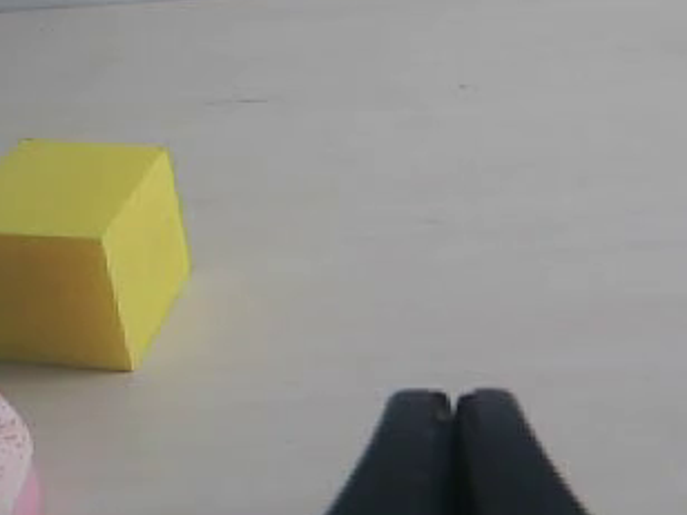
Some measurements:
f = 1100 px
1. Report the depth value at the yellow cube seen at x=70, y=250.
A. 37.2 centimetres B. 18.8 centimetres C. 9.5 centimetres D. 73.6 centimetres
A
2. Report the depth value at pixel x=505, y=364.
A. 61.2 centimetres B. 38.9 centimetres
B
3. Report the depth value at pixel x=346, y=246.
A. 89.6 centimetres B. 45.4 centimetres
B
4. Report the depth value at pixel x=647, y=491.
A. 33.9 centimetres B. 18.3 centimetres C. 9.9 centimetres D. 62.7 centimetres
A
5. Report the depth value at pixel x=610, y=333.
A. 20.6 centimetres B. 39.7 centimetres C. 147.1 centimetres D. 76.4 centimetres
B
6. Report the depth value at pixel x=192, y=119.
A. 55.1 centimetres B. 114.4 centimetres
A
